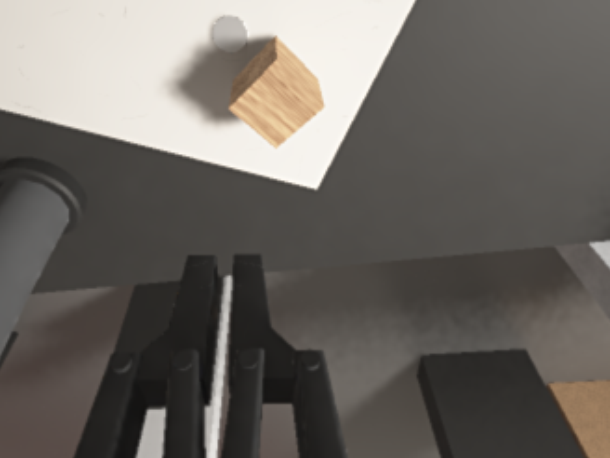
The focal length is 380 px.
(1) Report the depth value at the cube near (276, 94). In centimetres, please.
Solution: Maybe 25.7 cm.
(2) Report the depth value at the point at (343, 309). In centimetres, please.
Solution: Maybe 211.8 cm.
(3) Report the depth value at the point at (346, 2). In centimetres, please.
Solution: Maybe 26.5 cm.
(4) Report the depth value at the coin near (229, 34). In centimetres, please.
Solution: Maybe 26.8 cm.
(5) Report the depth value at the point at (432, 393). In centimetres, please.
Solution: Maybe 236.3 cm.
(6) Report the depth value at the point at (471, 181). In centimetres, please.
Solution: Maybe 39.1 cm.
